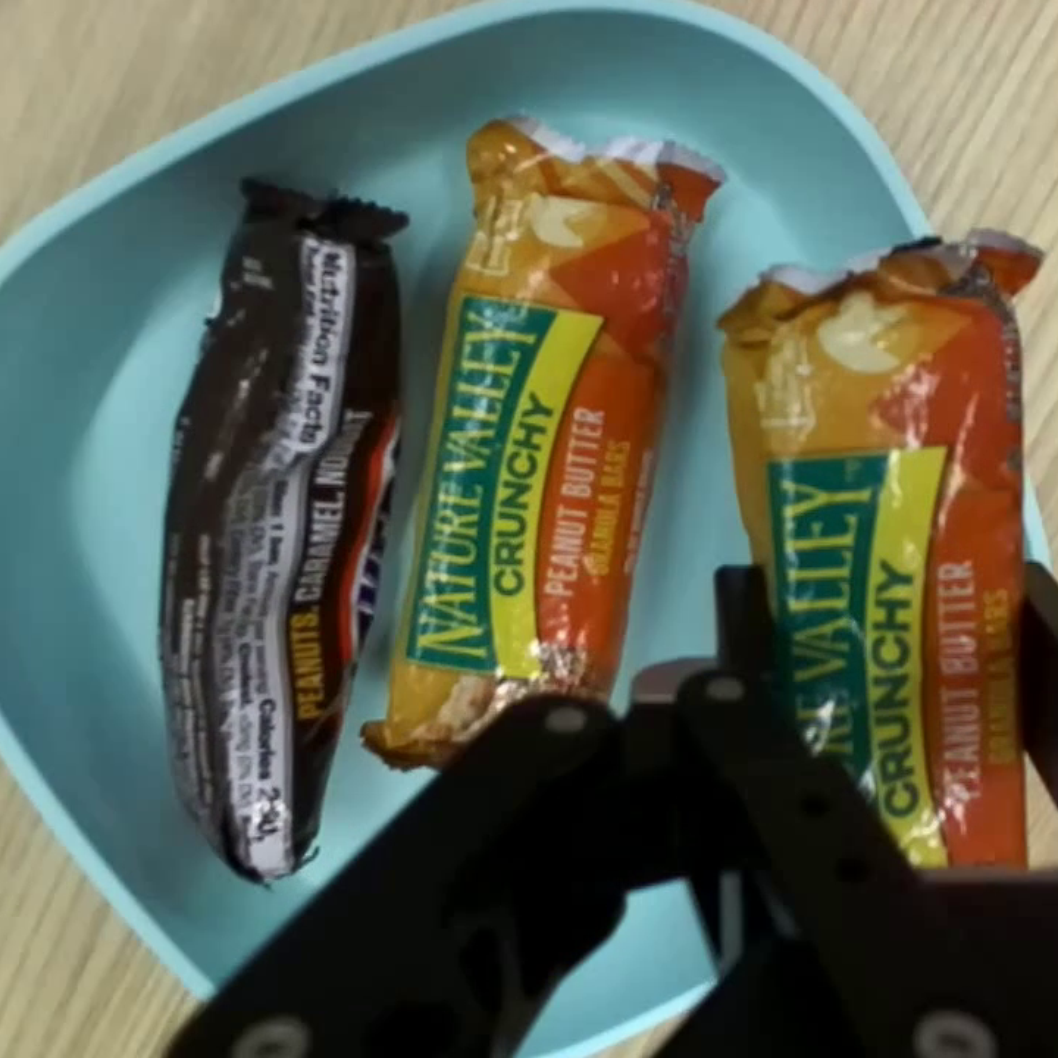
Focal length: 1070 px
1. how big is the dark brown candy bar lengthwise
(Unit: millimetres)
112
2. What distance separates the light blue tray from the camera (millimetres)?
189
